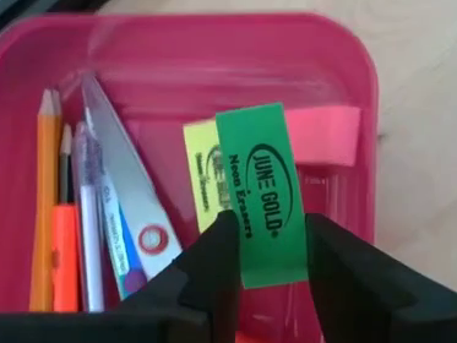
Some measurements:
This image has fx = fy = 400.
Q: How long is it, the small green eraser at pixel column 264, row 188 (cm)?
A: about 4.6 centimetres
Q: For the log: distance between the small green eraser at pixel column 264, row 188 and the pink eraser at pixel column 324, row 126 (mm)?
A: about 40 millimetres
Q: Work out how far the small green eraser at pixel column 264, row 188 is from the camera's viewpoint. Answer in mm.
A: about 103 millimetres
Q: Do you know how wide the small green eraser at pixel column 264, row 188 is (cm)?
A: about 1.8 centimetres
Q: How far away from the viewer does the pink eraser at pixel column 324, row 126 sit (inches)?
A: about 5.2 inches
